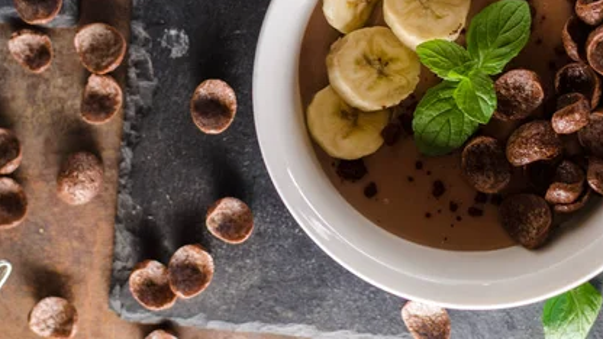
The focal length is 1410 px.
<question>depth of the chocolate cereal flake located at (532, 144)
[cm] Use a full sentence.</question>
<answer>From where the picture was taken, the chocolate cereal flake located at (532, 144) is about 45.0 centimeters away.</answer>
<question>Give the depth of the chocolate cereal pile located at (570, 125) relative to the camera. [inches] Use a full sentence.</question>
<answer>The depth of the chocolate cereal pile located at (570, 125) is 17.6 inches.</answer>
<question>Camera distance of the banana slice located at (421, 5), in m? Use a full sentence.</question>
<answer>The banana slice located at (421, 5) appears at a camera distance of 0.456 meters.</answer>
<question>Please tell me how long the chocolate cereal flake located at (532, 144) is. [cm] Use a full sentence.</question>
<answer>In real life, the chocolate cereal flake located at (532, 144) is about 1.8 centimeters long.</answer>
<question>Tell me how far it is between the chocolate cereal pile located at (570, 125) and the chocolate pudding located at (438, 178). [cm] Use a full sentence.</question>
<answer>Between the chocolate cereal pile located at (570, 125) and the chocolate pudding located at (438, 178), the distance is 4.9 centimeters.</answer>
